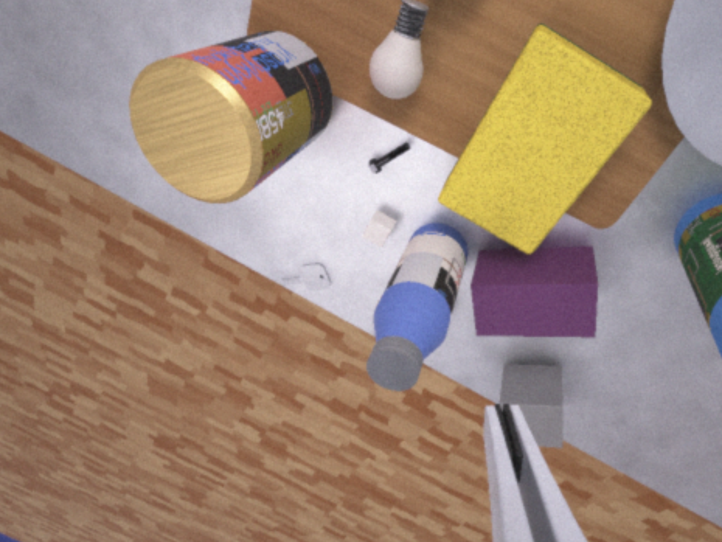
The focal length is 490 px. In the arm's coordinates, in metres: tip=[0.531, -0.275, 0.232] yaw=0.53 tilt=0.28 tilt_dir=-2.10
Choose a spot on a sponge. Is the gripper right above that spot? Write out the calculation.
Sponge: at (542, 140)
Going straight down, the gripper lands at: (528, 158)
Offset right in the picture ≈ 0.007 m
Offset up in the picture ≈ 0.011 m
Picture right, in the arm's axes = (cos(yaw), sin(yaw)) = (cos(0.53), sin(0.53)) = (0.863, 0.506)
Picture up, in the arm's axes = (-sin(yaw), cos(yaw)) = (-0.506, 0.863)
Move = offset right · picture right + offset up · picture up = 0.007 · (0.863, 0.506) + 0.011 · (-0.506, 0.863) = (0.000, 0.013) m
Target = tip + move = (0.531, -0.275) + (0.000, 0.013) = (0.531, -0.262) m
Distance to move = √(0.000² + 0.013²) = 0.013 m
Lined up (within 0.02 m)? 0.013 < 0.02, so yes
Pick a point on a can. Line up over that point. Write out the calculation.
Can: at (230, 112)
Going straight down, the gripper lands at: (528, 158)
Offset right in the picture ≈ -0.143 m
Offset up in the picture ≈ 0.039 m
Picture right, in the arm's axes = (cos(yaw), sin(yaw)) = (cos(0.53), sin(0.53)) = (0.863, 0.506)
Picture up, in the arm's axes = (-sin(yaw), cos(yaw)) = (-0.506, 0.863)
Move = offset right · picture right + offset up · picture up = -0.143 · (0.863, 0.506) + 0.039 · (-0.506, 0.863) = (-0.143, -0.039) m
Target = tip + move = (0.531, -0.275) + (-0.143, -0.039) = (0.388, -0.314) m
Distance to move = √((-0.143)² + (-0.039)²) = 0.148 m
Lined up already (within 0.02 m)? 0.148 ≥ 0.02, so no
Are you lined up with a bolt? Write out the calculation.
Bolt: at (387, 157)
Going straight down, the gripper lands at: (528, 158)
Offset right in the picture ≈ -0.095 m
Offset up in the picture ≈ -0.015 m
Picture right, in the arm's axes = (cos(yaw), sin(yaw)) = (cos(0.53), sin(0.53)) = (0.863, 0.506)
Picture up, in the arm's axes = (-sin(yaw), cos(yaw)) = (-0.506, 0.863)
Move = offset right · picture right + offset up · picture up = -0.095 · (0.863, 0.506) + (-0.015) · (-0.506, 0.863) = (-0.074, -0.061) m
Target = tip + move = (0.531, -0.275) + (-0.074, -0.061) = (0.457, -0.336) m
Distance to move = √((-0.074)² + (-0.061)²) = 0.096 m
Lined up (within 0.02 m)? 0.096 ≥ 0.02, so no
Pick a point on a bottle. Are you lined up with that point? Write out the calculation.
Bottle: at (416, 305)
Going straight down, the gripper lands at: (528, 158)
Offset right in the picture ≈ -0.053 m
Offset up in the picture ≈ -0.069 m
Picture right, in the arm's axes = (cos(yaw), sin(yaw)) = (cos(0.53), sin(0.53)) = (0.863, 0.506)
Picture up, in the arm's axes = (-sin(yaw), cos(yaw)) = (-0.506, 0.863)
Move = offset right · picture right + offset up · picture up = -0.053 · (0.863, 0.506) + (-0.069) · (-0.506, 0.863) = (-0.011, -0.086) m
Target = tip + move = (0.531, -0.275) + (-0.011, -0.086) = (0.520, -0.361) m
Distance to move = √((-0.011)² + (-0.086)²) = 0.087 m
Lined up (within 0.02 m)? 0.087 ≥ 0.02, so no
